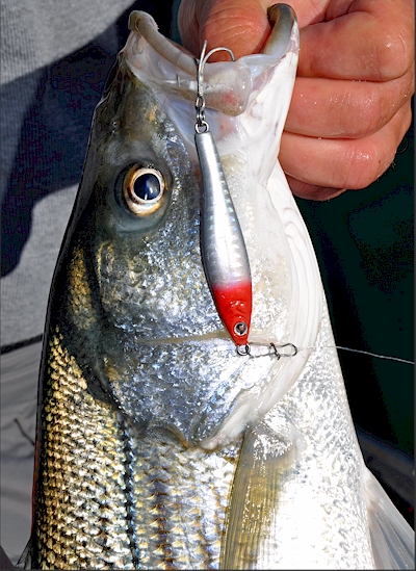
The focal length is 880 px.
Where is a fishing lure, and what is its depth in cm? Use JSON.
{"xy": [222, 228], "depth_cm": 29.6}
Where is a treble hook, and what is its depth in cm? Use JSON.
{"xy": [201, 85], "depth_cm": 29.2}
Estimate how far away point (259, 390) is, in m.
0.308
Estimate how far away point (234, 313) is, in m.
0.299
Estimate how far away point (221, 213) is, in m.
0.296
